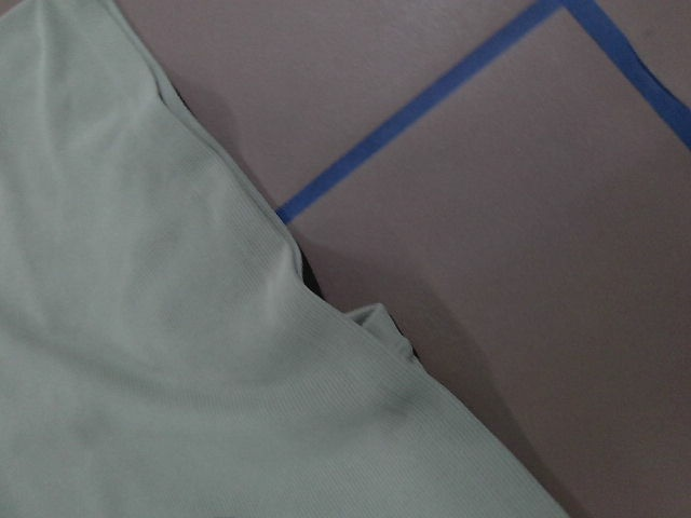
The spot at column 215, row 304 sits 26.7cm from the camera.
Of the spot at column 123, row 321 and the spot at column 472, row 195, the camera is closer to the spot at column 472, row 195.
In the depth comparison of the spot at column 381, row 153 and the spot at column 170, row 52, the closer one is the spot at column 381, row 153.
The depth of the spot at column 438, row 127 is 23.6cm.
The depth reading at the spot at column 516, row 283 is 22.2cm.
